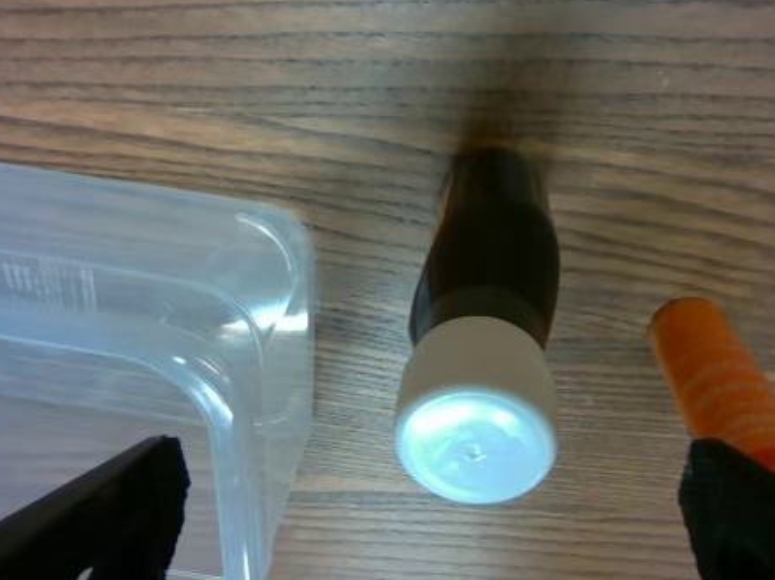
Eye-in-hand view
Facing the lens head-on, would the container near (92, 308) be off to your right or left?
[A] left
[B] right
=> [B] right
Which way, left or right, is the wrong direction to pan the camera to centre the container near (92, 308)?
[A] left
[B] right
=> [B] right
